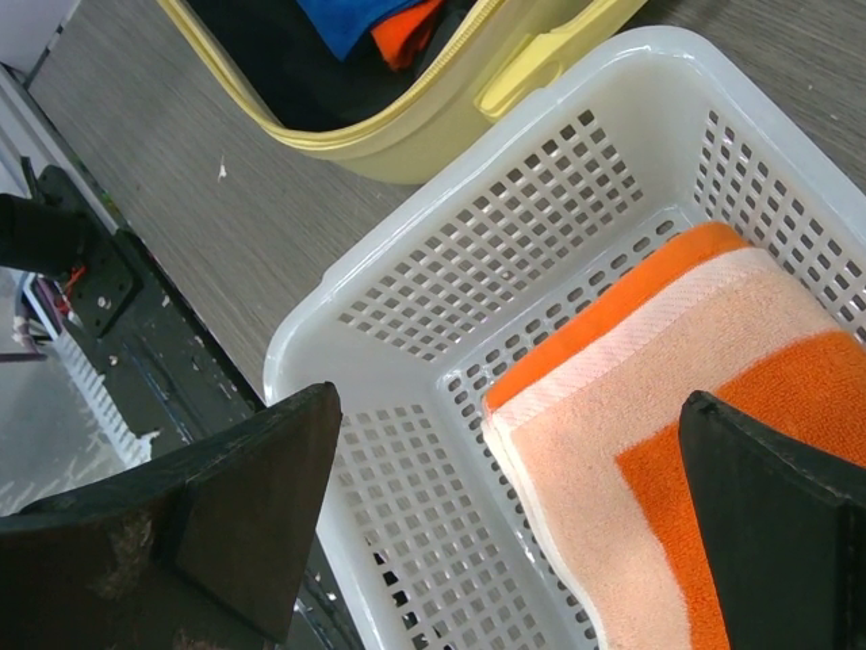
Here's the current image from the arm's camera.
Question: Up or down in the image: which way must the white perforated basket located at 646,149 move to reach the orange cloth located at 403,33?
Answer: up

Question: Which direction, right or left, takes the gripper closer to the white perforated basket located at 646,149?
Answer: right

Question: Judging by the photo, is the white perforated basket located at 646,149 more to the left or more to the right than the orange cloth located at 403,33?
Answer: right

